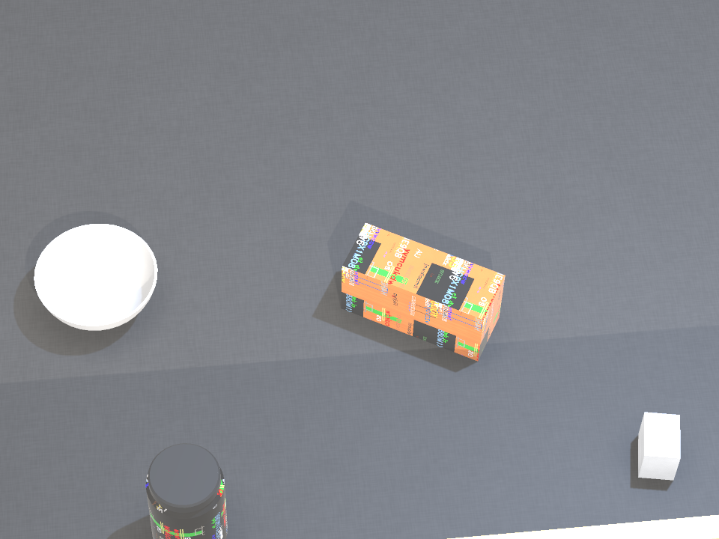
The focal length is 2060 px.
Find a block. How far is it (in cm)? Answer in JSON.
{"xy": [659, 446], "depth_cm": 216.9}
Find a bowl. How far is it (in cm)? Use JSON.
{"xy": [96, 276], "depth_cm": 232.7}
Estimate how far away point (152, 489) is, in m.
2.04
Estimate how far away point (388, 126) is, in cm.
246.0
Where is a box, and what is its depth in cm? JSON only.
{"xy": [422, 291], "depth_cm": 222.6}
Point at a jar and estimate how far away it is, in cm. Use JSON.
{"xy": [186, 494], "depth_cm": 203.7}
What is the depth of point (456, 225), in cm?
238.2
